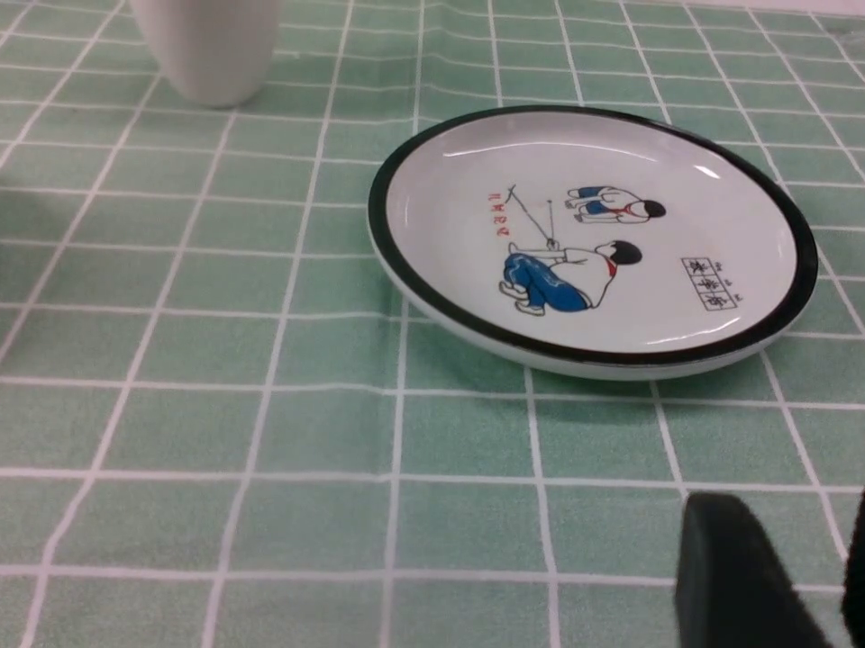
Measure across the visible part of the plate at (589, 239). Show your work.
Real size ≈ 18.8 cm
Edges: (369, 211), (816, 275)
Size in pixels = √((816 - 369)² + (275 - 211)²) = 452 px
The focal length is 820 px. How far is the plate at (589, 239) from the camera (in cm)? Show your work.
Depth = focal length · real size / size in pixels = 820 · 18.8 / 452 = 34.1 cm
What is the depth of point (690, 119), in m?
0.476
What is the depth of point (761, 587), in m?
0.086
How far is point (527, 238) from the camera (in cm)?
36.9
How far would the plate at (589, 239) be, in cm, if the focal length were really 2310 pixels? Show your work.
Depth = focal length · real size / size in pixels = 2310 · 18.8 / 452 = 96.1 cm
